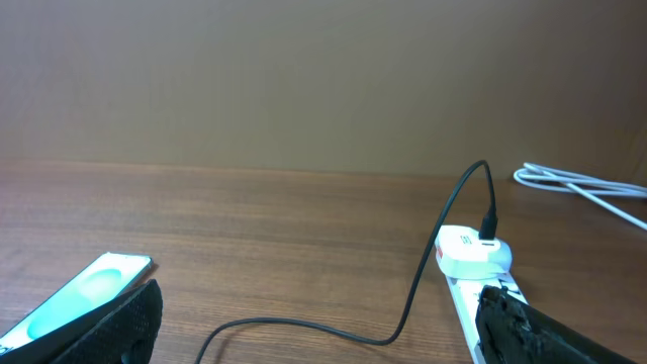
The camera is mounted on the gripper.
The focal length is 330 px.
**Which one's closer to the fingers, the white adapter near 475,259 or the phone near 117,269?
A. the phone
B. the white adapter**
B

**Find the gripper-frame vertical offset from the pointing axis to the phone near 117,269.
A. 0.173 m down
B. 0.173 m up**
A

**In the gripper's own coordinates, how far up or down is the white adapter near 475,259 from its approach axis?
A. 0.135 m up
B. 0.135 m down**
B

